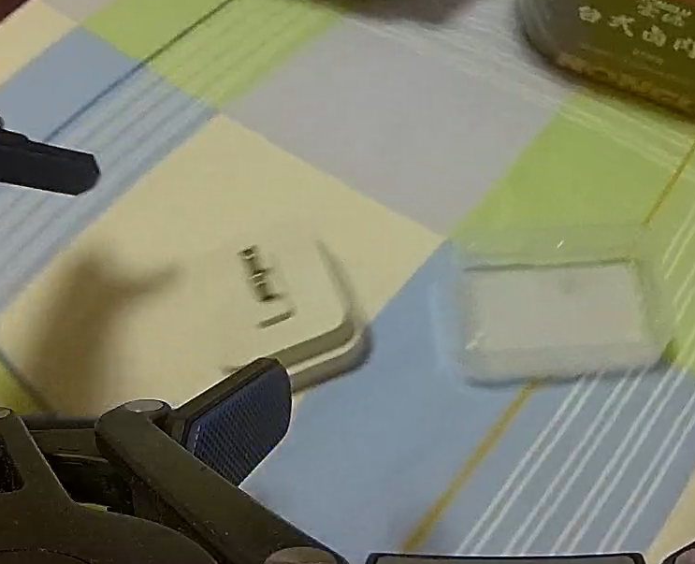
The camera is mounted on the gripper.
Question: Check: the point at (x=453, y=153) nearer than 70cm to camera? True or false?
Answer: true

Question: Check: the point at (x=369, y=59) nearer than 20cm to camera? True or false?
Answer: false

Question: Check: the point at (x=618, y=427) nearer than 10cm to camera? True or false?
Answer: false

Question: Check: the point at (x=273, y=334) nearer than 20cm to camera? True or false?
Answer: false

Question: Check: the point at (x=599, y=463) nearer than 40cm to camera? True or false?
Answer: true

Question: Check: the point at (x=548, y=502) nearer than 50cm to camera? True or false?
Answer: true

